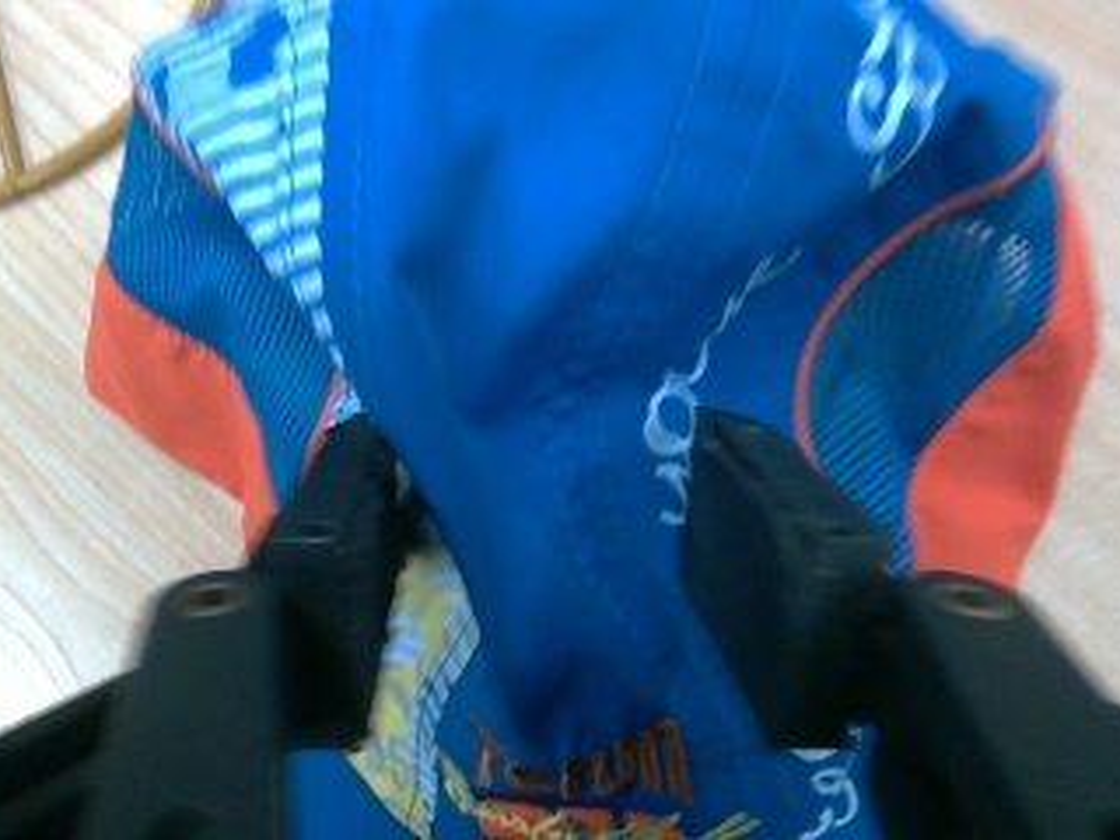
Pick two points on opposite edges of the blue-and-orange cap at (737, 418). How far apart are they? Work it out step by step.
Real size ≈ 19.0 cm
Opposite edges: (131, 418), (1072, 418)
Apparent size = 1072 − 131 = 941 px
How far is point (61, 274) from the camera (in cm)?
19.5
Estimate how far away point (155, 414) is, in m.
0.17
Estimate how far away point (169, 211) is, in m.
0.14
